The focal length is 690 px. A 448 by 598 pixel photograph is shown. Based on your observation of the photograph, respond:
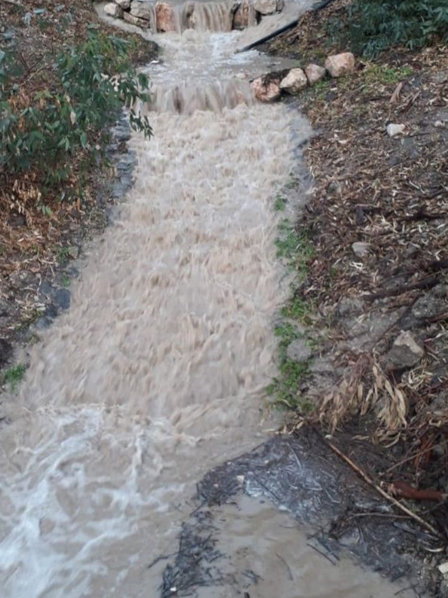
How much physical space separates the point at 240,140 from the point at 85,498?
4.44 m

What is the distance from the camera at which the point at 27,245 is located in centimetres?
575

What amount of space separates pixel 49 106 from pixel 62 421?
273 centimetres

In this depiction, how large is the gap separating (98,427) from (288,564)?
157 cm

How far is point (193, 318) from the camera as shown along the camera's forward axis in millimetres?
5325

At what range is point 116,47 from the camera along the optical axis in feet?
18.8

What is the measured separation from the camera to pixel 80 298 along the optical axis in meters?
5.56

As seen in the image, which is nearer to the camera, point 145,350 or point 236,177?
point 145,350

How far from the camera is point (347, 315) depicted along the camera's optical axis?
16.2 ft

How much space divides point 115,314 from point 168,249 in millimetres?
899

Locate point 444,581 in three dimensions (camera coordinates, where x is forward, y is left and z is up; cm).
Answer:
(349, -105, -135)

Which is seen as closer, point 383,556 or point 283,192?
point 383,556

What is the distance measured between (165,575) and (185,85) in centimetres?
601

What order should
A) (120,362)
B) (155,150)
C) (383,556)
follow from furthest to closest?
(155,150) → (120,362) → (383,556)

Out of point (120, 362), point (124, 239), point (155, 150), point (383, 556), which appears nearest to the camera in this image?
point (383, 556)

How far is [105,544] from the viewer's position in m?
3.84

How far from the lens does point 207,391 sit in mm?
4835

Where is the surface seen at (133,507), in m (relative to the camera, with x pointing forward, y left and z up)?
(4.05, 0.53, -1.20)

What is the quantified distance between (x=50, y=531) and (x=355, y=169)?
13.5 ft

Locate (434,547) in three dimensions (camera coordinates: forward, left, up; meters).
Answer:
(3.62, -1.05, -1.24)

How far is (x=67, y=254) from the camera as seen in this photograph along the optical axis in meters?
5.85

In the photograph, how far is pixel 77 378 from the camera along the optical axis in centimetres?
494

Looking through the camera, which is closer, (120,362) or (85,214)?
(120,362)
